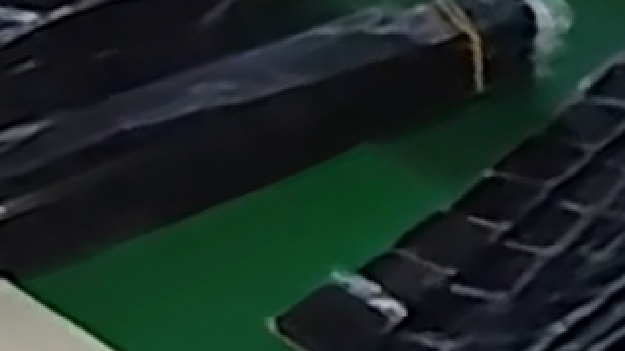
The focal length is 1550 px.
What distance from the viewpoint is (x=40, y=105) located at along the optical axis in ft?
2.314

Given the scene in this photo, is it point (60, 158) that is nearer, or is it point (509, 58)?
point (60, 158)

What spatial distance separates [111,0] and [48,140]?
0.085 m

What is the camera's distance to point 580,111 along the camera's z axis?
28.67 inches

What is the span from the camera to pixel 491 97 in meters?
0.745

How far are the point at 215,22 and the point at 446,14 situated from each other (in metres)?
0.123

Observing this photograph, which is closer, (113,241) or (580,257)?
(580,257)

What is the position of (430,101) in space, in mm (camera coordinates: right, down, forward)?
(56, -35, 741)

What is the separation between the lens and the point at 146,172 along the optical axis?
2.284 feet

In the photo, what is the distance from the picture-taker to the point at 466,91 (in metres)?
0.743

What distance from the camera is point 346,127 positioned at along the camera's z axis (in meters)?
0.730

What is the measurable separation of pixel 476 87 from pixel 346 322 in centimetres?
15.7

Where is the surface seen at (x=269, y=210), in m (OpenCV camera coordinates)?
(-0.019, 0.016, 0.713)

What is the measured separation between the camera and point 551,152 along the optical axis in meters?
0.708

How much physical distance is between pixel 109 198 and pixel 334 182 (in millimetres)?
102

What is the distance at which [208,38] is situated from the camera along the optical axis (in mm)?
784

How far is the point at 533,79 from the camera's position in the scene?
2.462 feet

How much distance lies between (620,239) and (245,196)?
17.7cm

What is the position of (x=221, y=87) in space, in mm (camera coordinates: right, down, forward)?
(-40, -39, 704)

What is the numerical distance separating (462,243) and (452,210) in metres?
0.024

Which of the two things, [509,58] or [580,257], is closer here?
[580,257]
